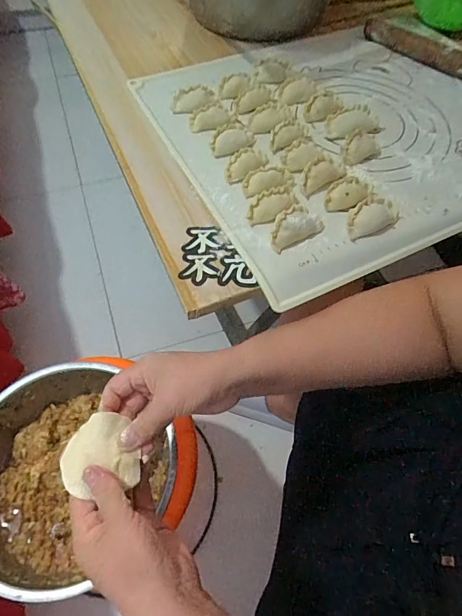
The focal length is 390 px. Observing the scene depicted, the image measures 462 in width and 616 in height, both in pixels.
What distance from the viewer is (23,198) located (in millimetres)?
1150

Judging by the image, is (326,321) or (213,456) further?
(213,456)

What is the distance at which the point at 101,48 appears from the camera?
1.879ft

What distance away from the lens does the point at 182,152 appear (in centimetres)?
46.0

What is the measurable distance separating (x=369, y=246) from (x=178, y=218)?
0.20 meters

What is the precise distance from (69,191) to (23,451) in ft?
3.05

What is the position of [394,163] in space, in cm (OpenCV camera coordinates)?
(19.1, -16.9, 46.2)

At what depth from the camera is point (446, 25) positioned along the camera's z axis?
60.8 centimetres

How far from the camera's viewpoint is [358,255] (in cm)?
38.9

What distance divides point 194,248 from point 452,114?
393 millimetres

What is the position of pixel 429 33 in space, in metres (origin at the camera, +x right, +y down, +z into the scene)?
(0.303, -0.419, 0.601)

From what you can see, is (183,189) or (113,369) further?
(113,369)

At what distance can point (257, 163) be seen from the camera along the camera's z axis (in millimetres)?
439

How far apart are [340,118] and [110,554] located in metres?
0.49

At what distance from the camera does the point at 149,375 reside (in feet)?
1.11

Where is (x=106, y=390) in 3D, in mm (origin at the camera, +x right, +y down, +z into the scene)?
(-108, 72, 342)

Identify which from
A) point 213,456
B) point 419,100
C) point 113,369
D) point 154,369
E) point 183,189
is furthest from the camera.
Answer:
point 213,456

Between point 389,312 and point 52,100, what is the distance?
1480 millimetres

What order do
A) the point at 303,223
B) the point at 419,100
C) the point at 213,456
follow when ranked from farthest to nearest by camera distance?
the point at 213,456
the point at 419,100
the point at 303,223

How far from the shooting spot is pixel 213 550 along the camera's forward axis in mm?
718

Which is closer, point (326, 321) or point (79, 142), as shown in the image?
point (326, 321)

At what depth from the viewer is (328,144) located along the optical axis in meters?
0.48

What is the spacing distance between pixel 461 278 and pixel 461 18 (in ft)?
1.72
